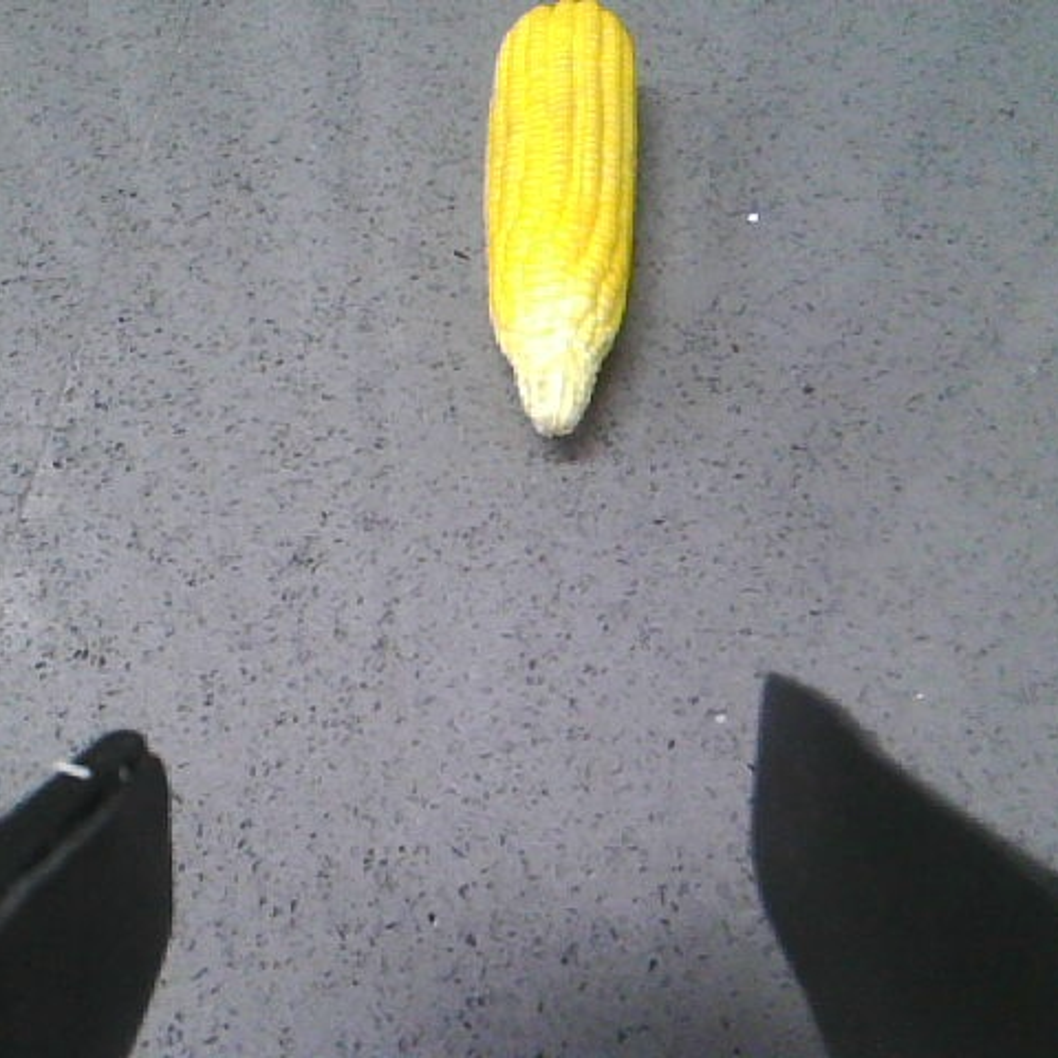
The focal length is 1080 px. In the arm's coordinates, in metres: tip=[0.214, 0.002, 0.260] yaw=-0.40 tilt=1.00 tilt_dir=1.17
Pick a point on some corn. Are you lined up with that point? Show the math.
Corn: at (563, 199)
Going straight down, the gripper lands: below the picture
Gap right in the picture: about 0.032 m
Gap up in the picture: about 0.228 m
Picture right, in the arm's axes = (cos(yaw), sin(yaw)) = (cos(-0.40), sin(-0.40)) = (0.921, -0.389)
Picture up, in the arm's axes = (-sin(yaw), cos(yaw)) = (0.389, 0.921)
Move = gap right * picture right + gap up * picture up = 0.032 * (0.921, -0.389) + 0.228 * (0.389, 0.921) = (0.118, 0.198) m
New position = tip + move = (0.214, 0.002) + (0.118, 0.198) = (0.332, 0.200) m
Distance to move = sqrt(0.118^2 + 0.198^2) = 0.230 m
Lined up (within 0.02 m)? 0.230 >= 0.02, so no
